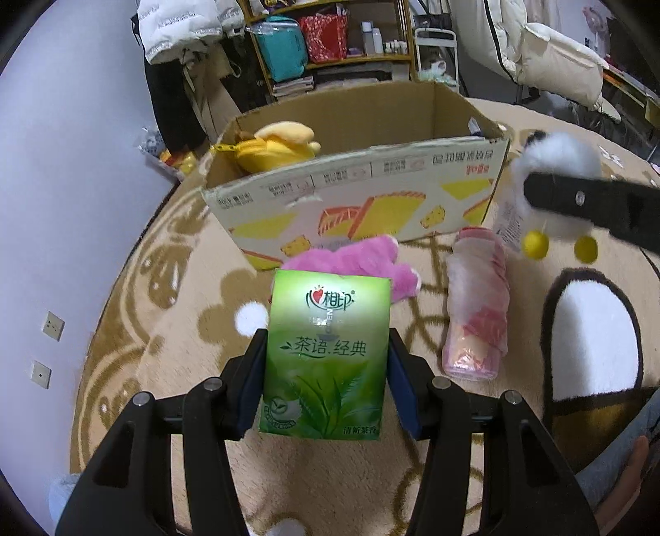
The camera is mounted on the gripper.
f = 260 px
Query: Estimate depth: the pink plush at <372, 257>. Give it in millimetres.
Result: 185 millimetres.
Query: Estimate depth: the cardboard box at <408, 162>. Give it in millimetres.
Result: 160 millimetres.
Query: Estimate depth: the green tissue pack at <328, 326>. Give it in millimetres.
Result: 102 millimetres.
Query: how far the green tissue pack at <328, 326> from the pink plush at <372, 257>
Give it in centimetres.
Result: 9.5 centimetres.
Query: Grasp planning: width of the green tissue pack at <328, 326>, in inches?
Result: 1.9 inches.
